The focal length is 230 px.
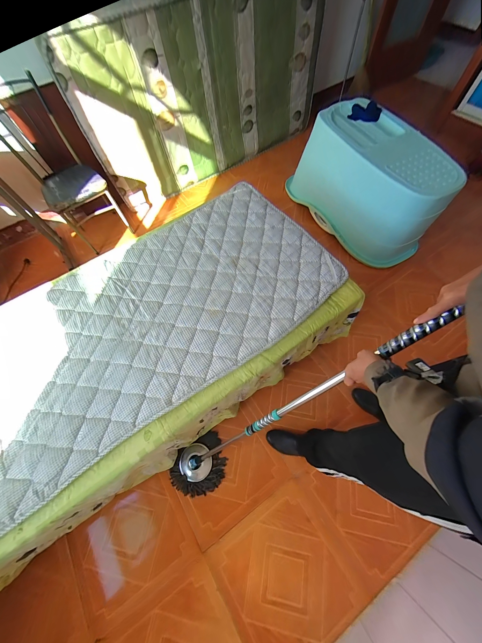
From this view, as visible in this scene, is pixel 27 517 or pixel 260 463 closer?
pixel 27 517

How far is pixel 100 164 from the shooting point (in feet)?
5.22

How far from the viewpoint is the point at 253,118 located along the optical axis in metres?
1.94

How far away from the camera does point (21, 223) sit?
1.65m

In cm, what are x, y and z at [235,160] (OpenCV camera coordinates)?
(-5.2, -153.5, 215.0)

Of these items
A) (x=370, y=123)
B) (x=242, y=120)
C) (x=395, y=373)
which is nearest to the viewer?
(x=395, y=373)

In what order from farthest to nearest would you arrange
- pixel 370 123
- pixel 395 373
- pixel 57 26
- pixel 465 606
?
pixel 370 123 → pixel 57 26 → pixel 465 606 → pixel 395 373

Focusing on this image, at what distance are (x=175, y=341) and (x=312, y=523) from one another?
3.189 feet

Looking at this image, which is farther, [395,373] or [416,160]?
[416,160]

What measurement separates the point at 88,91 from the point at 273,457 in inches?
87.21

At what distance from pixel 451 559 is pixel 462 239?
1806 mm

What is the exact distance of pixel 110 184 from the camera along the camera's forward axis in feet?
5.20

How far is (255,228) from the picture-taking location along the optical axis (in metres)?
1.20

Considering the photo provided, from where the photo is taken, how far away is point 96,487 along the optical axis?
753mm

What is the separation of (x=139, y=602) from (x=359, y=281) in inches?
76.87

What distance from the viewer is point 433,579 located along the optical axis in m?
0.79

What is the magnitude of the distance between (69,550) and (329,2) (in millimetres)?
3625

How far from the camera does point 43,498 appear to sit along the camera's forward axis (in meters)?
0.73

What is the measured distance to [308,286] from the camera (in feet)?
3.35

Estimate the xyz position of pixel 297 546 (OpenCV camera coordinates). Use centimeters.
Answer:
(23.3, 93.2, 93.6)

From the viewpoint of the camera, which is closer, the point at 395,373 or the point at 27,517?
the point at 395,373

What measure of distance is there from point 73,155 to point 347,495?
260.7 centimetres

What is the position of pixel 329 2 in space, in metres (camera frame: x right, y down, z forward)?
(0.642, -2.309, 1.633)
